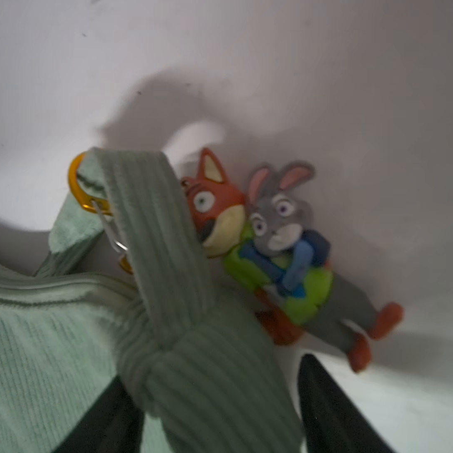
the fox-and-rabbit keychain offset left or right ... right by 1 centimeter
the fox-and-rabbit keychain distance to camera ... 9 centimeters
